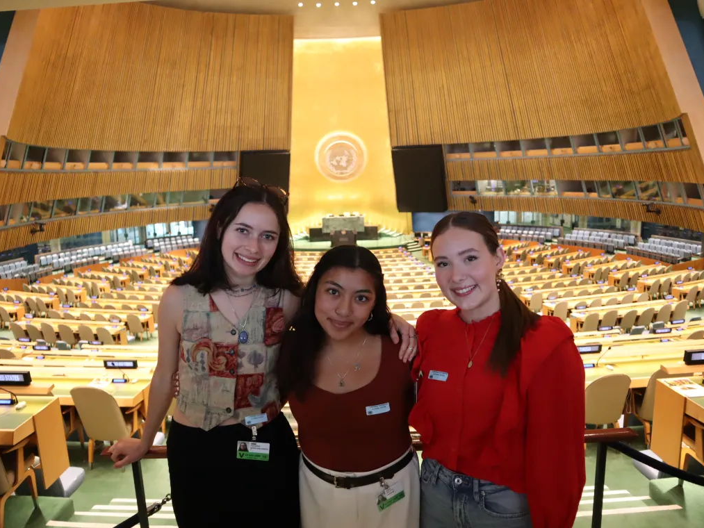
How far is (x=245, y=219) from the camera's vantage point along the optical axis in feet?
7.02

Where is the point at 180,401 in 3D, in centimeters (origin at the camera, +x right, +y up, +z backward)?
(-73, -59, -218)

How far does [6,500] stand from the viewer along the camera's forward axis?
3611 millimetres

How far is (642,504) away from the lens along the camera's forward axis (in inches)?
144

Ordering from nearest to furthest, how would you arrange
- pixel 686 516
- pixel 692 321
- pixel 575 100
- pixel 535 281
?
pixel 686 516 < pixel 692 321 < pixel 535 281 < pixel 575 100

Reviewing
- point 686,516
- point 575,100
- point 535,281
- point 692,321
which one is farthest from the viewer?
point 575,100

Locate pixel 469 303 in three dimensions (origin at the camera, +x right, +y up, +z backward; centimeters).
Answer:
(44, -15, -196)

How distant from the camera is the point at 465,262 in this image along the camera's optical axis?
1968 millimetres

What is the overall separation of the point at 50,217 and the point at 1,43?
22.8ft

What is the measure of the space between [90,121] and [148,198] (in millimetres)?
5580

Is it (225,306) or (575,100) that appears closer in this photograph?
(225,306)

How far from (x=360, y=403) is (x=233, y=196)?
101 cm

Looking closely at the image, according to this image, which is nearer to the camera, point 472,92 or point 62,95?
point 62,95

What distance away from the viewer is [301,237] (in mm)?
28789

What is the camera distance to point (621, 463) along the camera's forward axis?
4622 mm

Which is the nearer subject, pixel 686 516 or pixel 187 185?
pixel 686 516

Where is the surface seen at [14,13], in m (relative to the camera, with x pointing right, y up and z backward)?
(-8.66, 6.43, -13.04)

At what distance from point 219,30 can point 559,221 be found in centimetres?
1777

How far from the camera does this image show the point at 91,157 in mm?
20130

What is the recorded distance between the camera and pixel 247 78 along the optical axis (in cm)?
2214

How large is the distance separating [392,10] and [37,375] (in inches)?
820

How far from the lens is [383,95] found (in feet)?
92.3

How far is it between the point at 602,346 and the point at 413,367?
5806 millimetres
